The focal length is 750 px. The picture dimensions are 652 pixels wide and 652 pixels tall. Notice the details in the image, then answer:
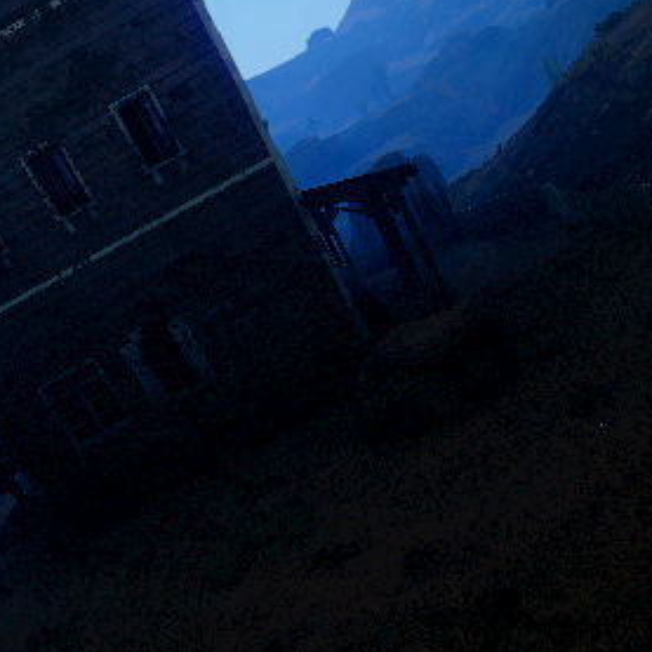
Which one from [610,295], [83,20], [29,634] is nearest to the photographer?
[29,634]

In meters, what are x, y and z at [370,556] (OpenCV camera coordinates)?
(0.53, 2.73, 8.48)

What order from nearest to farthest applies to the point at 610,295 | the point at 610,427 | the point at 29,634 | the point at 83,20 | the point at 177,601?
the point at 610,427, the point at 177,601, the point at 29,634, the point at 610,295, the point at 83,20

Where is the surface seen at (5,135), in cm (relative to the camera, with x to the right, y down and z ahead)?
(-600, -335, 1581)

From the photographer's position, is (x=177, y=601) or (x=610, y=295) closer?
(x=177, y=601)

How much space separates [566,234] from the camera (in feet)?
68.2

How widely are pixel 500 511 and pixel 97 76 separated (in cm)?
1184

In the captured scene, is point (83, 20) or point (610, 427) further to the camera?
point (83, 20)

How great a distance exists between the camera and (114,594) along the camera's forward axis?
39.0ft

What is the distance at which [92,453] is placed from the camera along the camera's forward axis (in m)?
16.5

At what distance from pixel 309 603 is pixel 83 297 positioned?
9.99 m

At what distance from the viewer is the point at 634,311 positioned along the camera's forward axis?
12.4 metres

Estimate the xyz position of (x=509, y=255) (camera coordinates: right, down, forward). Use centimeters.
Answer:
(541, -183, 2268)

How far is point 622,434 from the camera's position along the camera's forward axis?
833 centimetres

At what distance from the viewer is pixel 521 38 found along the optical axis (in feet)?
281

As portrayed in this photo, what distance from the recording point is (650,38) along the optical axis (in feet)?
94.8

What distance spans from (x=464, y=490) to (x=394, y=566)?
1.53 meters

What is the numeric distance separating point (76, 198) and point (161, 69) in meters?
9.06

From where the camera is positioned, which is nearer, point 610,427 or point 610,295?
point 610,427

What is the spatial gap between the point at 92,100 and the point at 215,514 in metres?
8.21

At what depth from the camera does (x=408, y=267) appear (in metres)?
19.2

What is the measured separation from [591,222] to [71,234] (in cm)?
1220

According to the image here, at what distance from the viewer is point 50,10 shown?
51.3ft
